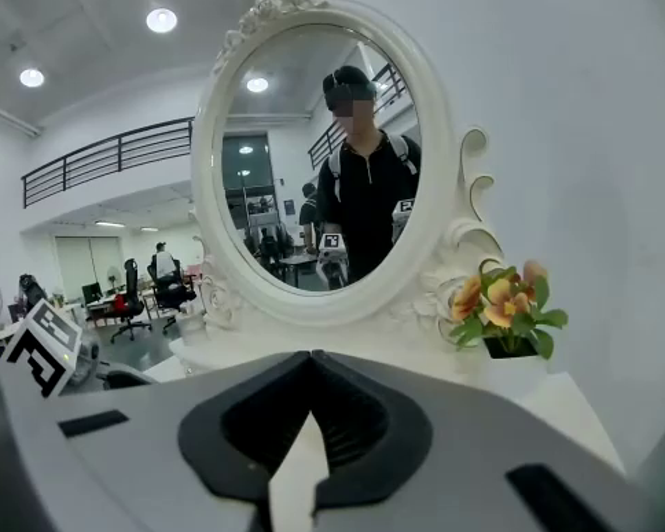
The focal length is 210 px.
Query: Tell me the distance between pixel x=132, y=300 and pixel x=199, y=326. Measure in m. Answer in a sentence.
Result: From pixel x=132, y=300 to pixel x=199, y=326 it is 3.323m.
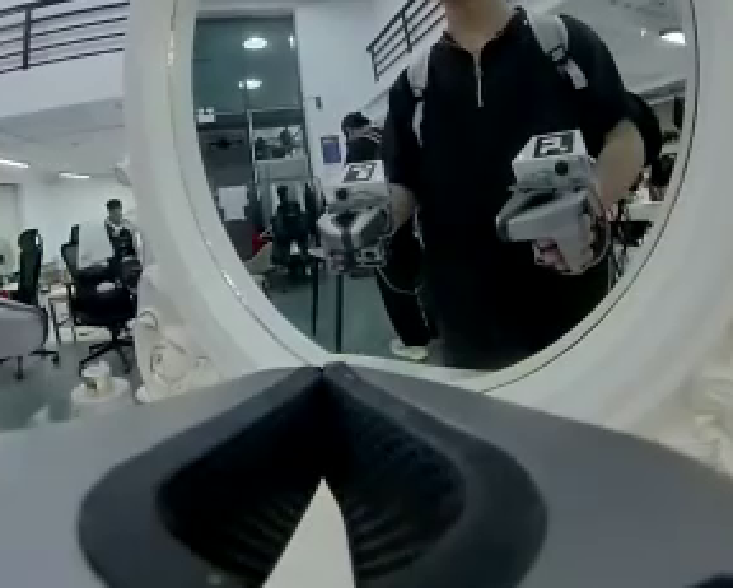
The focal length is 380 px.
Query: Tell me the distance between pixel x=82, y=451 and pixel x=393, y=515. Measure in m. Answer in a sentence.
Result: From pixel x=82, y=451 to pixel x=393, y=515 it is 0.067m.
